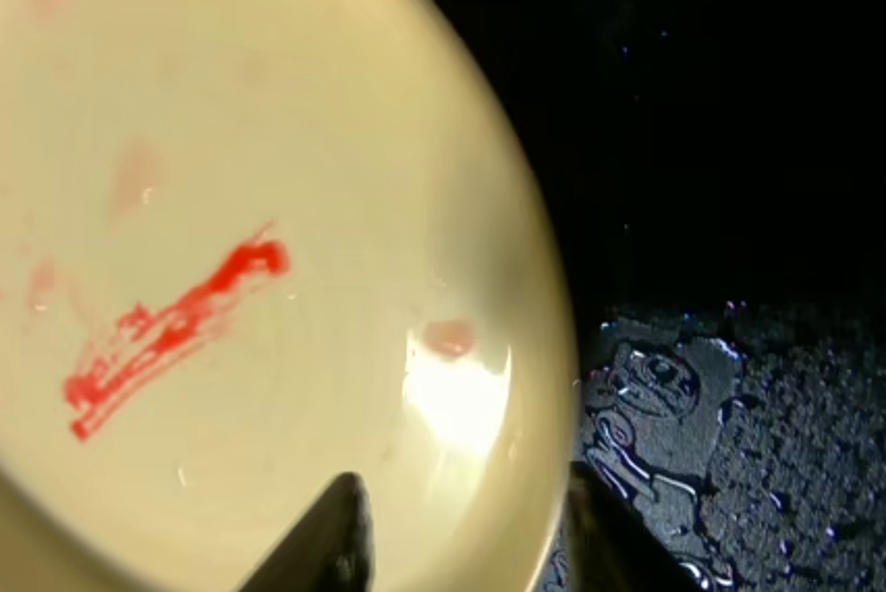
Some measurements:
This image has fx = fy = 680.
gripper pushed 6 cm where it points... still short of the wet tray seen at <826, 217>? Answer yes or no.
No

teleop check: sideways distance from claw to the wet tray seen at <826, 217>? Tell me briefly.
6 cm right.

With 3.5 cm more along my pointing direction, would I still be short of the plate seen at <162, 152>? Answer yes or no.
Yes

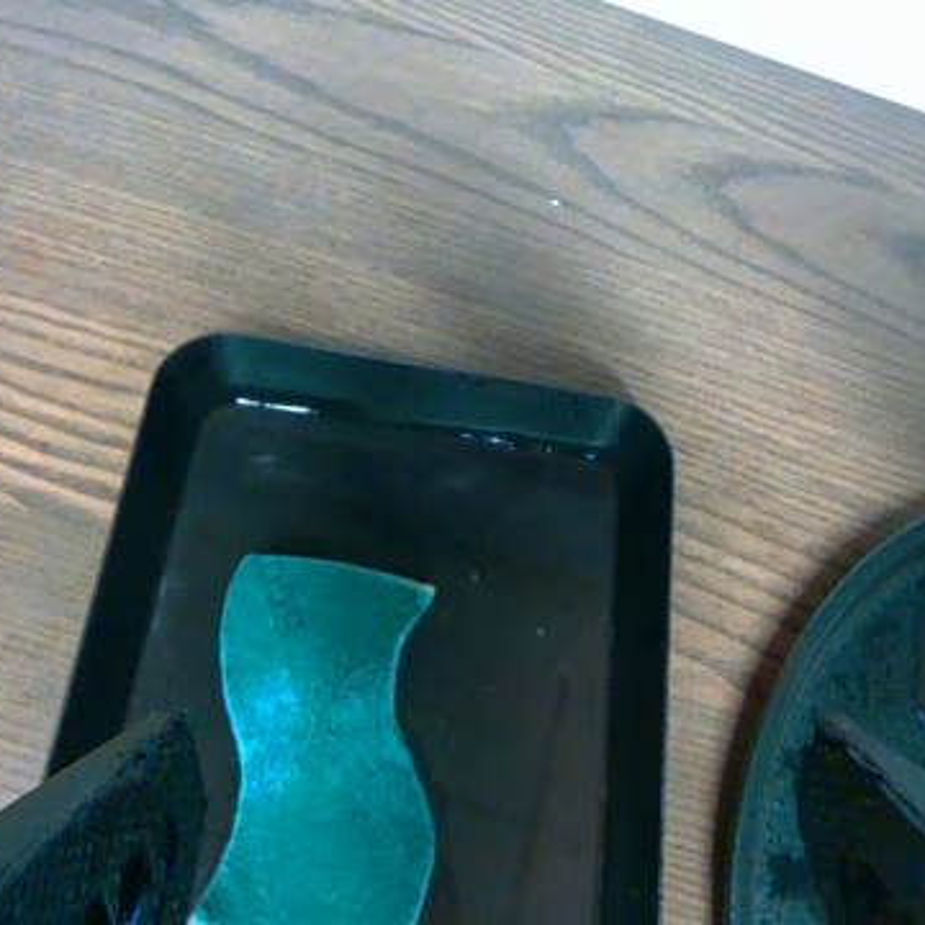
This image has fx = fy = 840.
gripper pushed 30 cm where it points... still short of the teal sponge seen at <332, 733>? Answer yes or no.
No

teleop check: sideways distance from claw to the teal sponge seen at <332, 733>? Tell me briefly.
5 cm left.

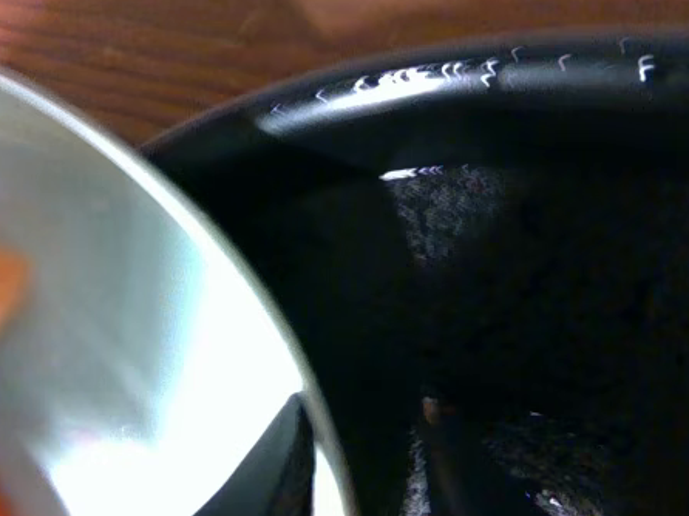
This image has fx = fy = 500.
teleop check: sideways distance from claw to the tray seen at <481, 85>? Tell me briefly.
2 cm right.

